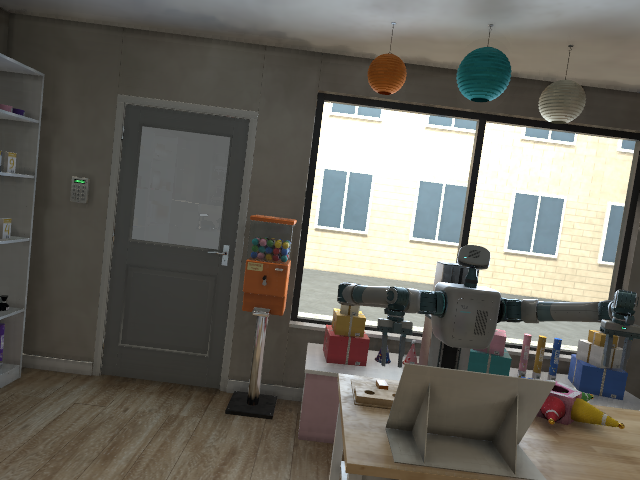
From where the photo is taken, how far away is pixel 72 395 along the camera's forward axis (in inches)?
119.86

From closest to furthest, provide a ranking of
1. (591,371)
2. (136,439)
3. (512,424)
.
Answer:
(512,424) < (136,439) < (591,371)

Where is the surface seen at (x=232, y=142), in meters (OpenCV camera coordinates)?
(-0.624, -0.696, 3.280)

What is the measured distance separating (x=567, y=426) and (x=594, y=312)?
2.212 feet

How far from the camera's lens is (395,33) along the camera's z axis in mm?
2716

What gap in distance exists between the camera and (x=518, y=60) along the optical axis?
9.517ft

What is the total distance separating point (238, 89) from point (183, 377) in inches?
83.96

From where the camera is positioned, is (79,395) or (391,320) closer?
(391,320)

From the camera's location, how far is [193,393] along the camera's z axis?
330.1 cm

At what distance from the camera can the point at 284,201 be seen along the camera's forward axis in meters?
3.294

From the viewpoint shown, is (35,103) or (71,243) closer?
(35,103)

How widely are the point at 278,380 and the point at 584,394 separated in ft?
6.996

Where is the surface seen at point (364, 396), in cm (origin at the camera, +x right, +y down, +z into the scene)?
(15.5, 54.5, 160.0)

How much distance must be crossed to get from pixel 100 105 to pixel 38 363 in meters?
1.931

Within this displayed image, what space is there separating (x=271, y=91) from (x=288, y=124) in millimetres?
258

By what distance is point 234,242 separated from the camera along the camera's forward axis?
10.936 feet

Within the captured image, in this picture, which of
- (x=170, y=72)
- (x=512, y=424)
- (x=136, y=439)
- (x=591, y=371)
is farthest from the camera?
(x=170, y=72)

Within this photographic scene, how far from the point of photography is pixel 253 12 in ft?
8.760

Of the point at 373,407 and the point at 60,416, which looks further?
the point at 60,416

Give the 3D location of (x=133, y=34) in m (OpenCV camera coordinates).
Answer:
(-1.303, -1.436, 3.213)

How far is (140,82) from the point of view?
3237 millimetres

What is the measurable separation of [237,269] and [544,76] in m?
2.518

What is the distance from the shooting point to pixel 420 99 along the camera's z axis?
3.236 metres
